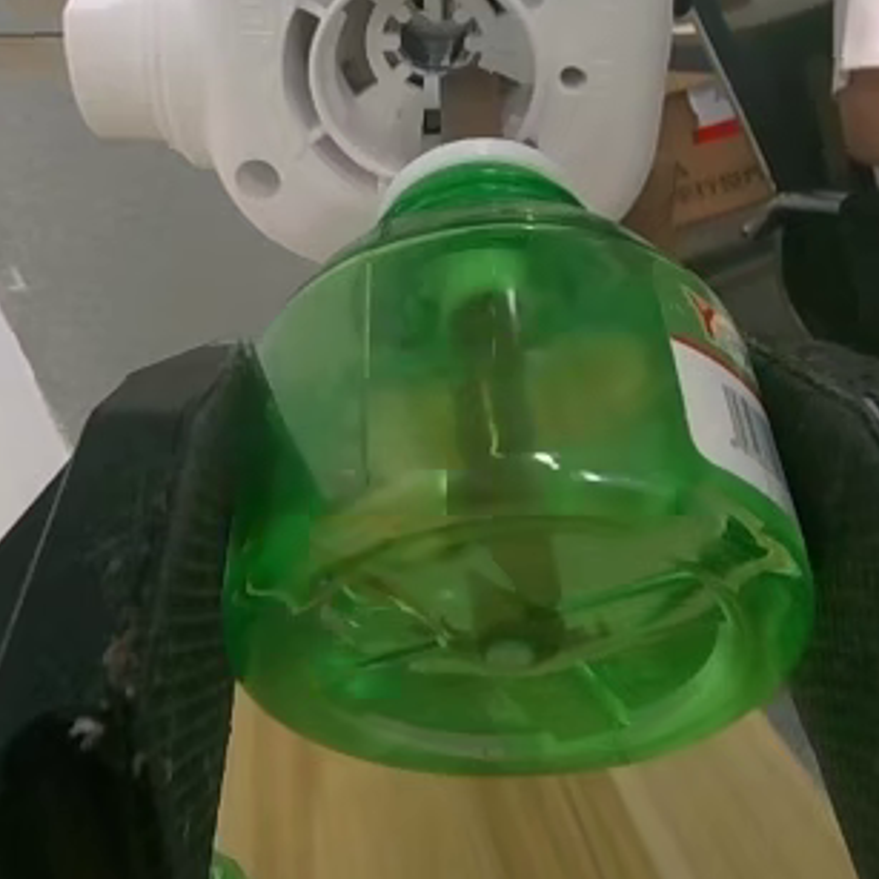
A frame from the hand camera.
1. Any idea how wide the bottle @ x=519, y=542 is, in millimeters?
38 millimeters
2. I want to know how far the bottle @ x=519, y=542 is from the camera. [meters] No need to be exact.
0.08 meters
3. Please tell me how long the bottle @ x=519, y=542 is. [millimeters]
55 millimeters
